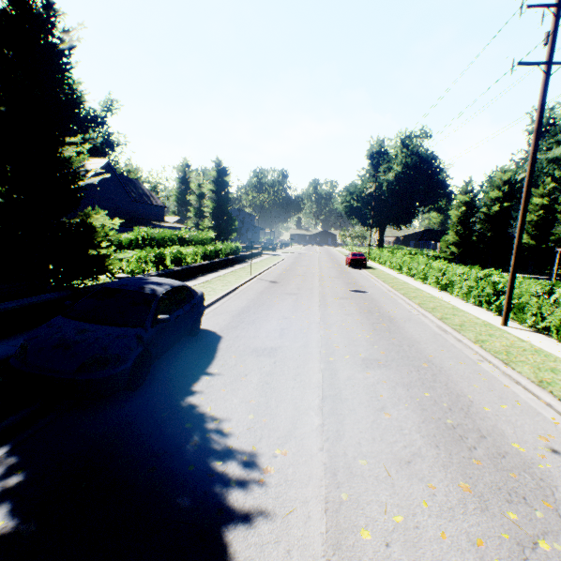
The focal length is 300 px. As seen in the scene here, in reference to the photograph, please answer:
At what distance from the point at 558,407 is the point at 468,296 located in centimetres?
1062

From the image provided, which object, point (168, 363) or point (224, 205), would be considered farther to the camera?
point (224, 205)

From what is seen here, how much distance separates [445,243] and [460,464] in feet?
147

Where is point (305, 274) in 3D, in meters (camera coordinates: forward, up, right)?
(24.12, 0.49, 1.98)

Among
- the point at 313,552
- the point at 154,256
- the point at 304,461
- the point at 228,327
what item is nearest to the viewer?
the point at 313,552

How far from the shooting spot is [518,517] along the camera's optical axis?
334cm

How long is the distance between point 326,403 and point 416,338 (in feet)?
17.6

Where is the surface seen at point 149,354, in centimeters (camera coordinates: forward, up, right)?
(592, -145, -259)

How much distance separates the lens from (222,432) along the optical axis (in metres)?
4.45

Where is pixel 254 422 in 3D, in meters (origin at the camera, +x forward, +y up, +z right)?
(4.72, -2.23, -0.41)

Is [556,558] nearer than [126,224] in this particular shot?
Yes

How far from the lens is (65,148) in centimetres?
1025

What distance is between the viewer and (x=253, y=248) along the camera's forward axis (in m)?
56.2

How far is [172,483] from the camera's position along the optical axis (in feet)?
11.5

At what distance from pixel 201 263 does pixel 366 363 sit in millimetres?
15186

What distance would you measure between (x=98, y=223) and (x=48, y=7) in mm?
6589

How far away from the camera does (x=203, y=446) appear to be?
13.6 ft

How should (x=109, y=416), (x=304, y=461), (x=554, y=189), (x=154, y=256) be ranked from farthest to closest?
(x=554, y=189) > (x=154, y=256) > (x=109, y=416) > (x=304, y=461)

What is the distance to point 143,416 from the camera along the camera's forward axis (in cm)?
470

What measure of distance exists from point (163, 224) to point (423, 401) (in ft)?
150

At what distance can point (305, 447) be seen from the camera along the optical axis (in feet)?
13.8

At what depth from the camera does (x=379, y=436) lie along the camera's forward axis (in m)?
4.56

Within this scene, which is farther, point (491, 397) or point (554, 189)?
point (554, 189)
